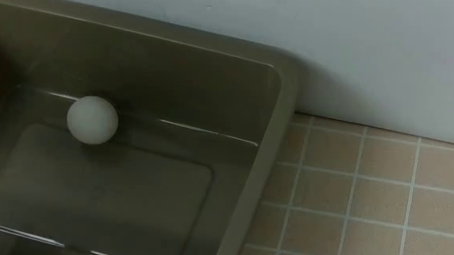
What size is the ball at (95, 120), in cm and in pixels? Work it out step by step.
True size ≈ 4.0 cm
Edge pixels: (67, 120), (117, 120)
Size in pixels = 117 − 67 = 50 px
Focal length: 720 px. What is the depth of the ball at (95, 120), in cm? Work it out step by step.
Depth = focal length × true size / size in pixels = 720 × 4.0 / 50 = 57.6 cm
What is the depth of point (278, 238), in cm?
57.2
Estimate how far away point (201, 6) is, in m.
0.545
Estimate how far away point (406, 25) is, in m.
0.506
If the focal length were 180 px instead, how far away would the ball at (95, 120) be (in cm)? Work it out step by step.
Depth = focal length × true size / size in pixels = 180 × 4.0 / 50 = 14.4 cm
